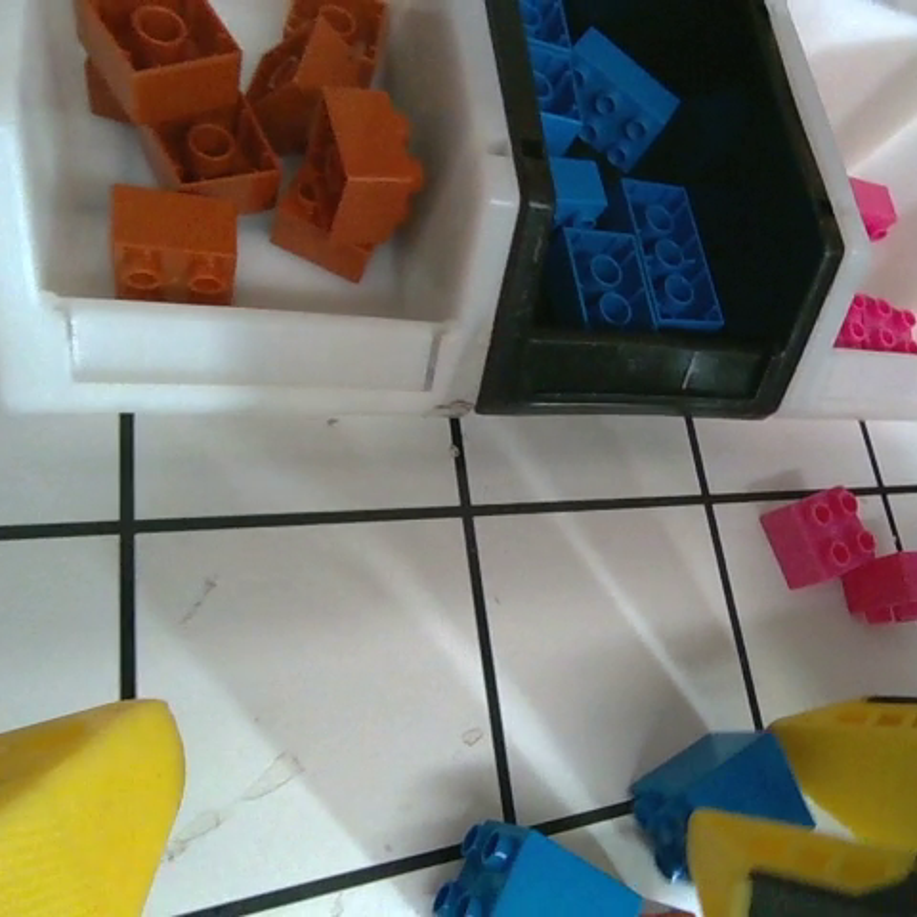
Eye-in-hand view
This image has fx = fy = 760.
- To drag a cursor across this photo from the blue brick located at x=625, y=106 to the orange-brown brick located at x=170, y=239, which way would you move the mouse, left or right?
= left
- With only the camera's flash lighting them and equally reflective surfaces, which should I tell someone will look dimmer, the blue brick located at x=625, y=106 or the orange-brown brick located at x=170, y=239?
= the blue brick
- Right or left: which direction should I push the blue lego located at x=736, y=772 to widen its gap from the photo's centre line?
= right
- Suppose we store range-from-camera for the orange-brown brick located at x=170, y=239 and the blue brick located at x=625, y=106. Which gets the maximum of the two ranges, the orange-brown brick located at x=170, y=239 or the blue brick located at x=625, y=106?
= the blue brick
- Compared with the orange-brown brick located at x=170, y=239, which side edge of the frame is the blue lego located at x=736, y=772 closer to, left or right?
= right
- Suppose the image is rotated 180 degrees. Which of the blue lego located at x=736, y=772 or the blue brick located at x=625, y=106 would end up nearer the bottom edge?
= the blue brick
